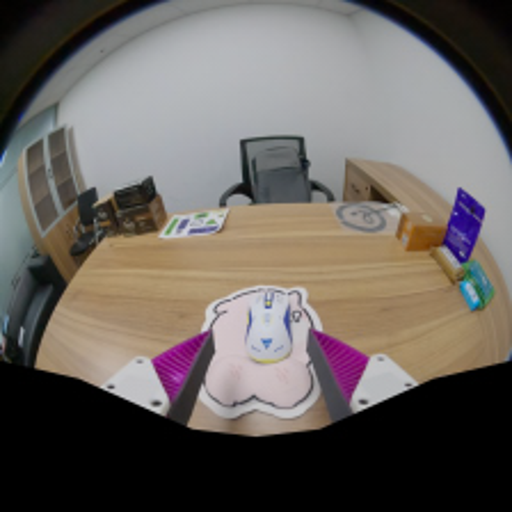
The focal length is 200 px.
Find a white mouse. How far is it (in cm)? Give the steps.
Pixel: (268, 328)
Edges: (248, 326), (289, 326)
Apparent size = 289 - 248 = 41 px
Actual size ≈ 5.6 cm
Depth = focal length * actual size / apparent size = 200 * 5.6 / 41 = 27.3 cm
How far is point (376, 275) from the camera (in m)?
0.353
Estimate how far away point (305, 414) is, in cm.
18.4
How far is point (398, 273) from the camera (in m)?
0.345
